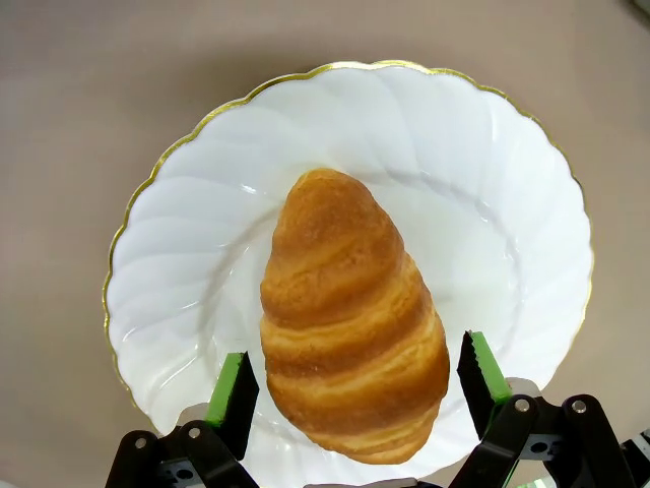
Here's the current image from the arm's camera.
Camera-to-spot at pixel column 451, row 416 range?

Roughly 181 mm from the viewpoint.

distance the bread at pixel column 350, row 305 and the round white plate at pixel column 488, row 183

Approximately 70 mm.

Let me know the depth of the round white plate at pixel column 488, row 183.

It's roughly 127 mm from the lens.

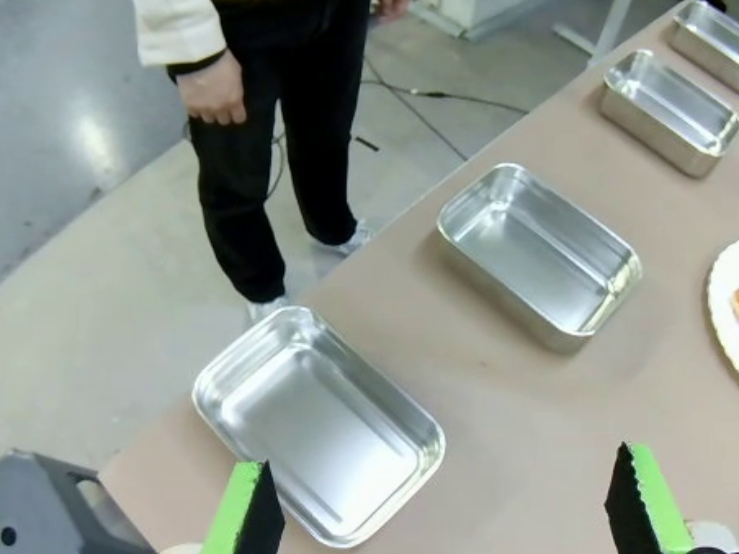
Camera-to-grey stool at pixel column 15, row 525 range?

Roughly 829 mm from the viewpoint.

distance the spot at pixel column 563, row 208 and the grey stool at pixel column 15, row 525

Approximately 979 mm.

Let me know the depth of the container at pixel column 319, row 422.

It's roughly 495 mm from the lens.

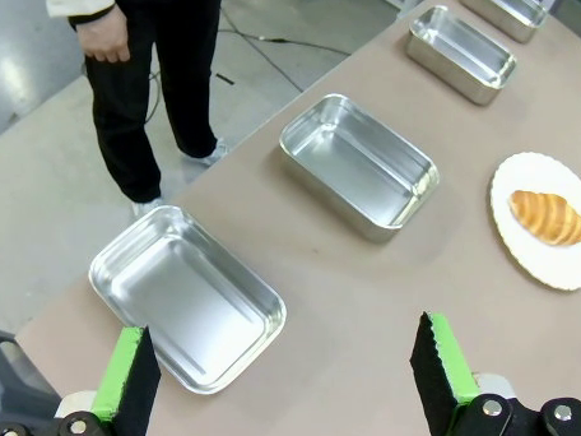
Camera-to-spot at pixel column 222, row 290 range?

Roughly 499 mm from the viewpoint.

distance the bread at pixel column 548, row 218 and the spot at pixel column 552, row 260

Approximately 59 mm.

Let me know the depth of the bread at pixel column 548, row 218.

It's roughly 578 mm from the lens.

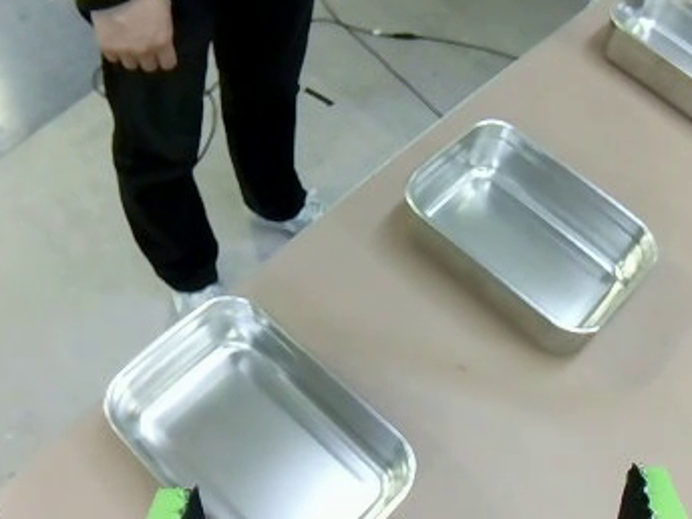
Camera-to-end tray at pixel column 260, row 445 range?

Roughly 490 mm from the viewpoint.

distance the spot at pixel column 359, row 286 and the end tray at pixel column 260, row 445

Approximately 147 mm.

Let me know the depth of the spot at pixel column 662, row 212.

It's roughly 626 mm from the lens.

